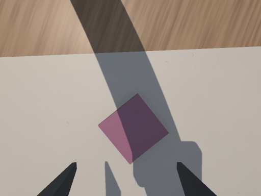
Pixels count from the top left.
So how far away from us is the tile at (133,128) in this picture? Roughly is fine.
20 cm.
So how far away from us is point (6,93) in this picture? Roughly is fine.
19 cm.
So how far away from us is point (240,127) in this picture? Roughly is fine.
21 cm.
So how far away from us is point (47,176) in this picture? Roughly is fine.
20 cm.
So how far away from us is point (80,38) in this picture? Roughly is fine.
19 cm.
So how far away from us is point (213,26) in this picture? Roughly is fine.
20 cm.
